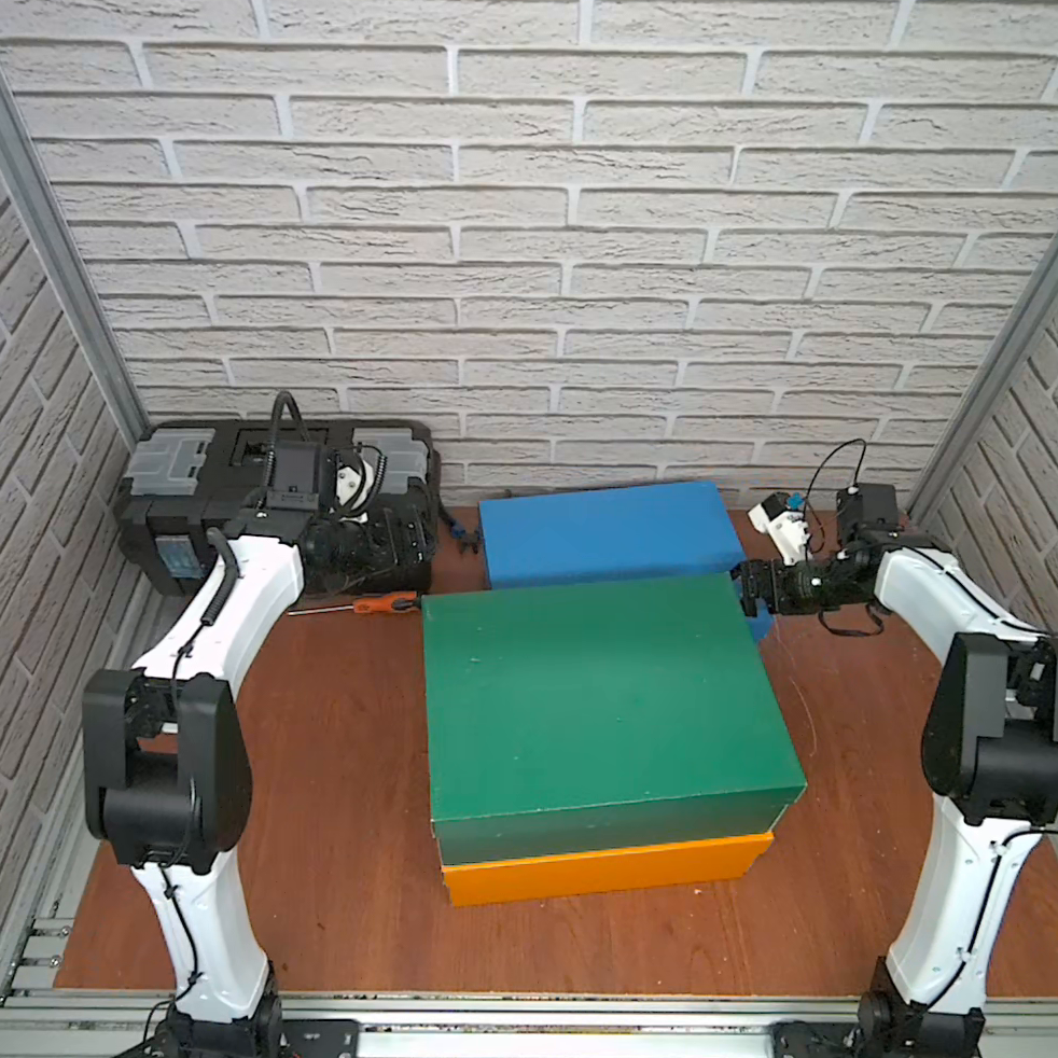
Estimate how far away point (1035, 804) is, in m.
0.57
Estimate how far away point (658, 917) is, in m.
0.85
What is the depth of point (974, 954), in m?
0.63
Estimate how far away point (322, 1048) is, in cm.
75.9
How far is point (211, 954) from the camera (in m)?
0.59
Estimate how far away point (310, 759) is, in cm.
96.4
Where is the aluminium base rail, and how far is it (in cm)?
(521, 1057), 77.0 cm
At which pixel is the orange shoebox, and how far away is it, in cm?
(672, 863), 78.2 cm
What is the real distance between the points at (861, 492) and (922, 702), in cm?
34.6
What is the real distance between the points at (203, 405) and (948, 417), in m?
1.08
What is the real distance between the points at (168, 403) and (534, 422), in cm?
52.7
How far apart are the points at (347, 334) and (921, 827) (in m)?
0.94
